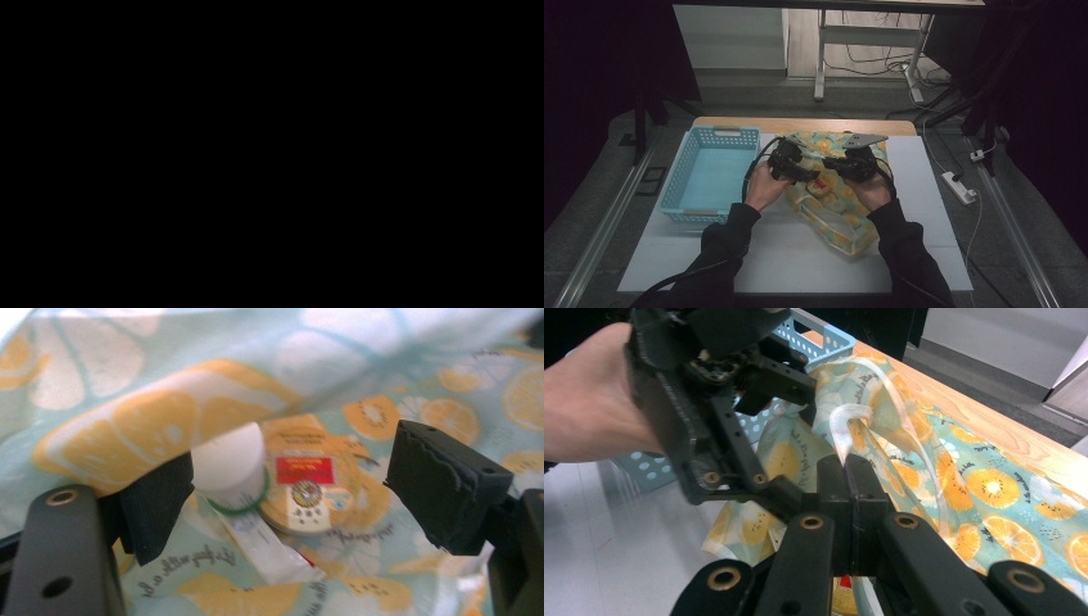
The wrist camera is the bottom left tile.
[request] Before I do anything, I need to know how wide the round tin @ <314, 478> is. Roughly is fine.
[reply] 6 centimeters.
